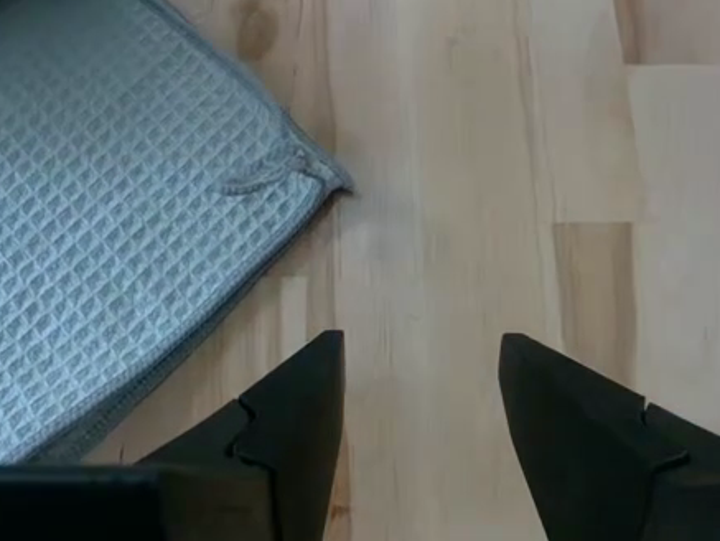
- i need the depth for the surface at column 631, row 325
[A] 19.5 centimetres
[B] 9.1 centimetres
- [A]
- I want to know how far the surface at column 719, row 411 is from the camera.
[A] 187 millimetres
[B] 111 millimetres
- [A]
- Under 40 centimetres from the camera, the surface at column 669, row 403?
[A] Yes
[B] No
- [A]
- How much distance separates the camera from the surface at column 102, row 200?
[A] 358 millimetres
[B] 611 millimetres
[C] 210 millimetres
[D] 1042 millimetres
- [C]
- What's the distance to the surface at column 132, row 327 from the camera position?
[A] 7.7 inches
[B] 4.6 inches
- [A]
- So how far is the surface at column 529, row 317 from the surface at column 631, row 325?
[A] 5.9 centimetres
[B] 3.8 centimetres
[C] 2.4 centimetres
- [B]
